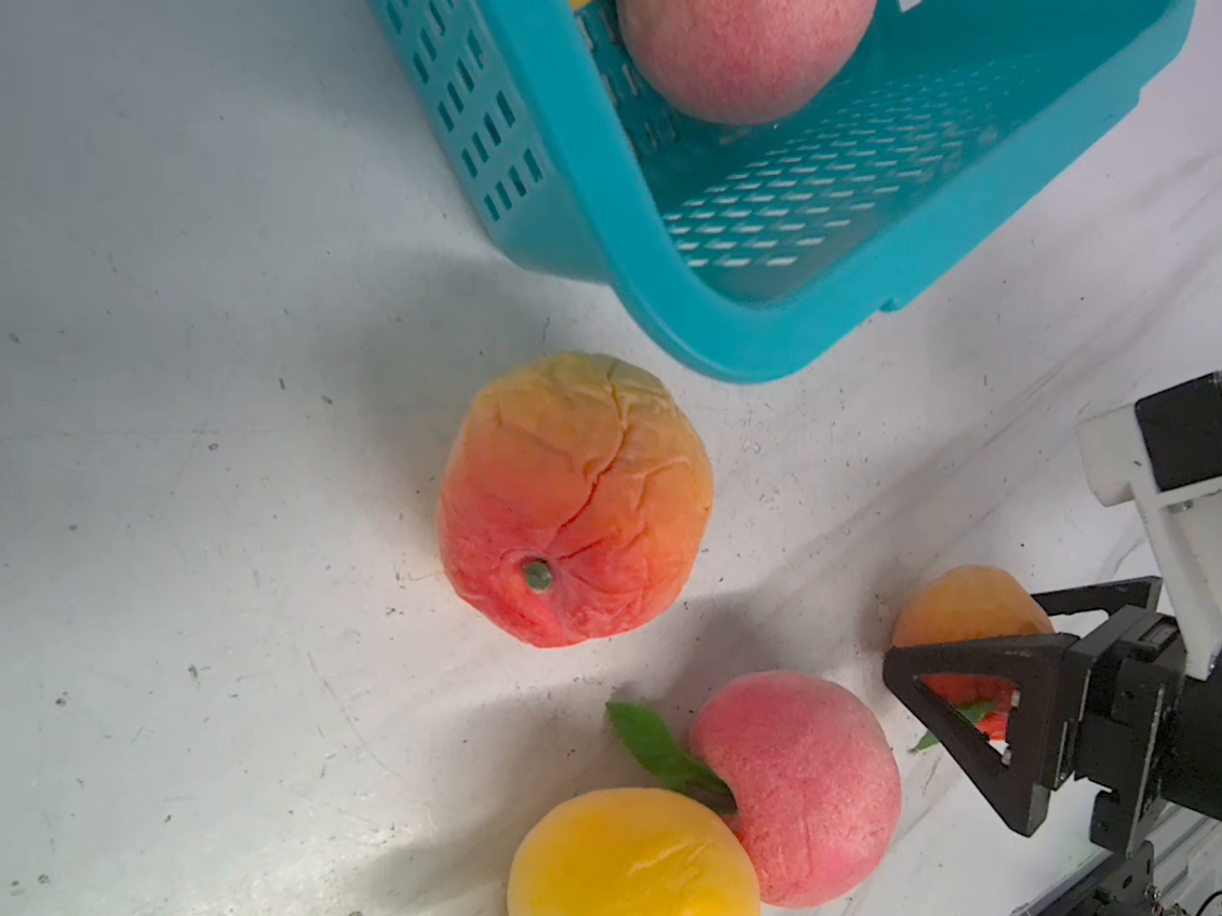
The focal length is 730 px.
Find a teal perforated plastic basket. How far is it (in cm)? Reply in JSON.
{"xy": [776, 230], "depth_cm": 17.6}
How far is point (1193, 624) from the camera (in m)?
0.248
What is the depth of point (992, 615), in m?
0.295
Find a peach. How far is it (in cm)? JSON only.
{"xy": [575, 483], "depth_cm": 16.1}
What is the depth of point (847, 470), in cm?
31.2
